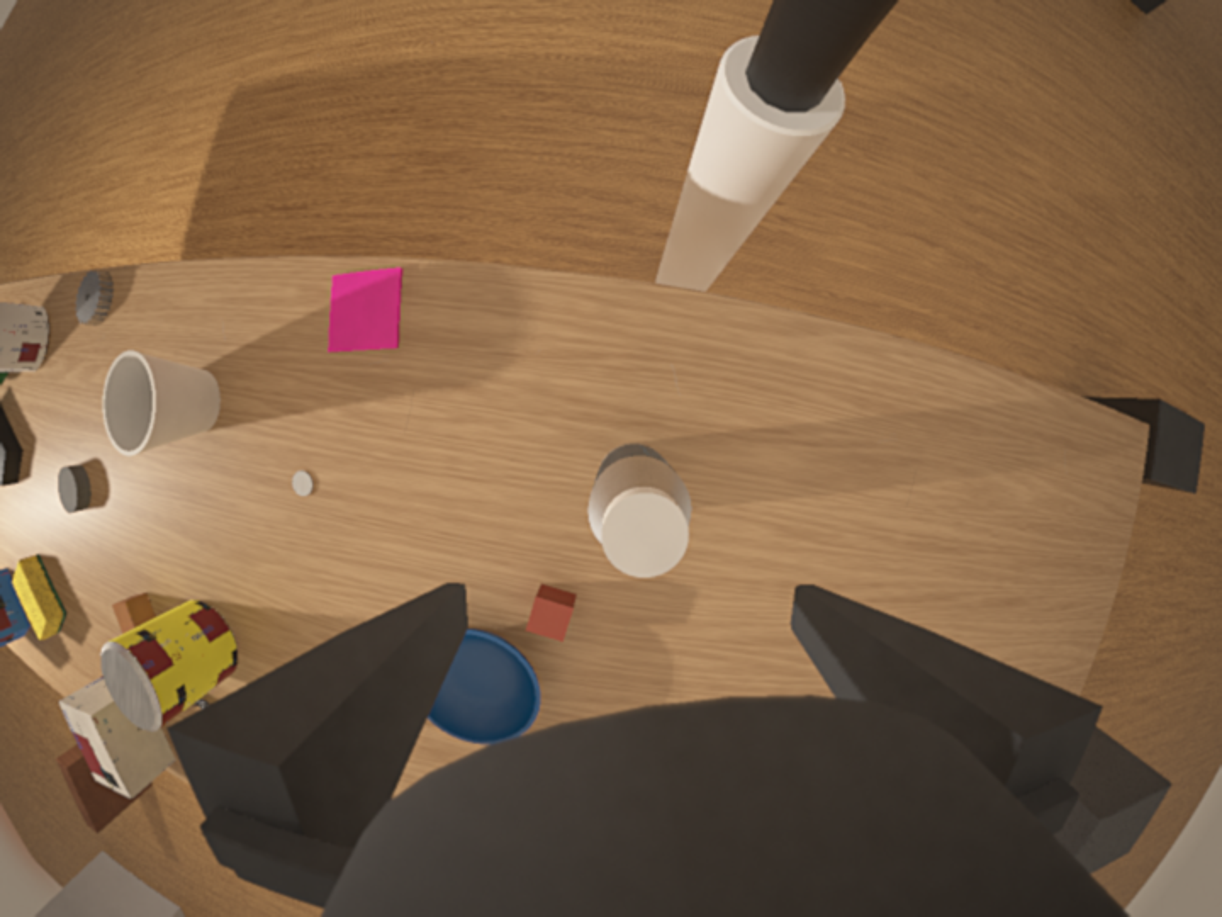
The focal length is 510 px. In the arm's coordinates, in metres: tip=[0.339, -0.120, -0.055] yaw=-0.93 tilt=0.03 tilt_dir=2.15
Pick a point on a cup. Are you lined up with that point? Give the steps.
Cup: pixel (175, 401)
Where the gripper would land: (630, 572)
Offset right in the picture ≈ -0.302 m
Offset up in the picture ≈ 0.065 m
Picture right, in the arm's axes = (cos(yaw), sin(yaw)) = (cos(-0.93), sin(-0.93)) = (0.598, -0.802)
Picture up, in the arm's axes = (-sin(yaw), cos(yaw)) = (0.802, 0.598)
Move = offset right × picture right + offset up × picture up = -0.302 × (0.598, -0.802) + 0.065 × (0.802, 0.598) = (-0.128, 0.281) m
Goal = tip + move = (0.339, -0.120) + (-0.128, 0.281) = (0.211, 0.161) m
Length of the move = √((-0.128)² + 0.281²) = 0.309 m
Lined up (within 0.02 m)? 0.309 ≥ 0.02, so no
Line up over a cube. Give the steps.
Cube: pixel (550, 612)
Where the gripper would land: (630, 572)
Offset right in the picture ≈ -0.044 m
Offset up in the picture ≈ -0.067 m
Picture right, in the arm's axes = (cos(yaw), sin(yaw)) = (cos(-0.93), sin(-0.93)) = (0.598, -0.802)
Picture up, in the arm's axes = (-sin(yaw), cos(yaw)) = (0.802, 0.598)
Move = offset right × picture right + offset up × picture up = -0.044 × (0.598, -0.802) + (-0.067) × (0.802, 0.598) = (-0.080, -0.005) m
Goal = tip + move = (0.339, -0.120) + (-0.080, -0.005) = (0.259, -0.125) m
Length of the move = √((-0.080)² + (-0.005)²) = 0.080 m
Lined up already (within 0.02 m)? 0.080 ≥ 0.02, so no
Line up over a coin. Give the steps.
Coin: pixel (302, 483)
Where the gripper would land: (630, 572)
Offset right in the picture ≈ -0.226 m
Offset up in the picture ≈ 0.004 m
Picture right, in the arm's axes = (cos(yaw), sin(yaw)) = (cos(-0.93), sin(-0.93)) = (0.598, -0.802)
Picture up, in the arm's axes = (-sin(yaw), cos(yaw)) = (0.802, 0.598)
Move = offset right × picture right + offset up × picture up = -0.226 × (0.598, -0.802) + 0.004 × (0.802, 0.598) = (-0.132, 0.184) m
Goal = tip + move = (0.339, -0.120) + (-0.132, 0.184) = (0.207, 0.064) m
Length of the move = √((-0.132)² + 0.184²) = 0.226 m
Lined up already (within 0.02 m)? 0.226 ≥ 0.02, so no
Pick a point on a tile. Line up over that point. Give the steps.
Tile: pixel (365, 309)
Where the gripper would land: (630, 572)
Offset right in the picture ≈ -0.172 m
Offset up in the picture ≈ 0.121 m
Picture right, in the arm's axes = (cos(yaw), sin(yaw)) = (cos(-0.93), sin(-0.93)) = (0.598, -0.802)
Picture up, in the arm's axes = (-sin(yaw), cos(yaw)) = (0.802, 0.598)
Move = offset right × picture right + offset up × picture up = -0.172 × (0.598, -0.802) + 0.121 × (0.802, 0.598) = (-0.006, 0.210) m
Goal = tip + move = (0.339, -0.120) + (-0.006, 0.210) = (0.333, 0.090) m
Length of the move = √((-0.006)² + 0.210²) = 0.210 m
Lined up already (within 0.02 m)? 0.210 ≥ 0.02, so no
